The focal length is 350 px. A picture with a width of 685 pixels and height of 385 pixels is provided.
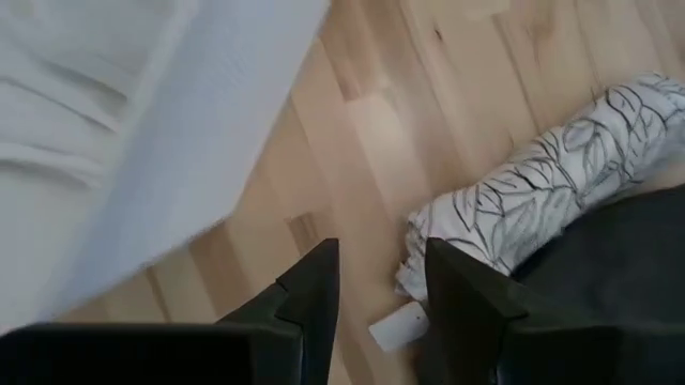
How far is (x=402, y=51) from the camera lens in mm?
317

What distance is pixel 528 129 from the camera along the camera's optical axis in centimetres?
32.0

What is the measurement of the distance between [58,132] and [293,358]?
341 millimetres

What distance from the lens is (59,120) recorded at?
0.955 ft

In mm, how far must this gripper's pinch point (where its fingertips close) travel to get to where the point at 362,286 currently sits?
214

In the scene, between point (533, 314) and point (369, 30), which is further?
point (369, 30)

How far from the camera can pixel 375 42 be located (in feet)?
1.040

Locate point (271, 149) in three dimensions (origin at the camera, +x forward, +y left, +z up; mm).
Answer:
(312, 68, 40)

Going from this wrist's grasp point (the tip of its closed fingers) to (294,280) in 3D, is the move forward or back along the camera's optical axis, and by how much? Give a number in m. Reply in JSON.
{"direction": "back", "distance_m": 0.034}

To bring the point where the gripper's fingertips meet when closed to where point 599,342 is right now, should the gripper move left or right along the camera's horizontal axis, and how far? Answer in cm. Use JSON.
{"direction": "right", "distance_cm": 1.9}

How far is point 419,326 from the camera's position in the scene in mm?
294

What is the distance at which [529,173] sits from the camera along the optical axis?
0.883 ft

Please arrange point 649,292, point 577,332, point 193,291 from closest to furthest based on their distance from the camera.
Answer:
point 577,332
point 649,292
point 193,291

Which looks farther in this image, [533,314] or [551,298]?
[551,298]

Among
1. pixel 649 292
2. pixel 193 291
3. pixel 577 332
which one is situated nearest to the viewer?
pixel 577 332

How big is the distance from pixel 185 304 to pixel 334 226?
0.493 feet

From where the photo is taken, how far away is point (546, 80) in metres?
0.321

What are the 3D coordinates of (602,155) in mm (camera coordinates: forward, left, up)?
(269, -199, 30)

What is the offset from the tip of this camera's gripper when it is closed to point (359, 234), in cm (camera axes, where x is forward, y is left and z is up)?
(20.5, 0.0, -1.8)

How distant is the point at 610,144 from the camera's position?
0.269m

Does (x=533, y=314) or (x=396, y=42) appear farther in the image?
(x=396, y=42)

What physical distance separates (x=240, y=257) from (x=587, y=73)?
0.363m

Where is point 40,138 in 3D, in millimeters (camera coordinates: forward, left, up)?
(284, 255, 46)

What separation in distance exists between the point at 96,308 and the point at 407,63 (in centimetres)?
35.6

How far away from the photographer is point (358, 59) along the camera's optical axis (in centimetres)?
31.6

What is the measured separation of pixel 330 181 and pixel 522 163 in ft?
0.530

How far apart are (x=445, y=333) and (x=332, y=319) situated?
29 millimetres
